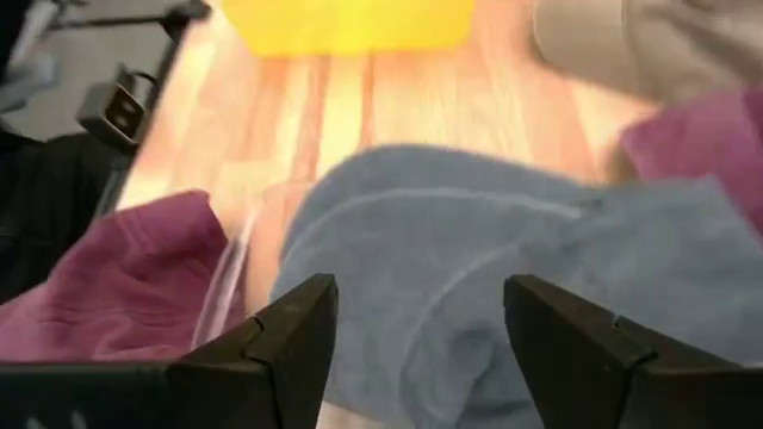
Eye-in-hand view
Dragging the brim to the left in the image: away from the centre or toward the centre?
Answer: toward the centre
Is the pixel column number of the hat lower than that of the image's centre column?
Answer: no
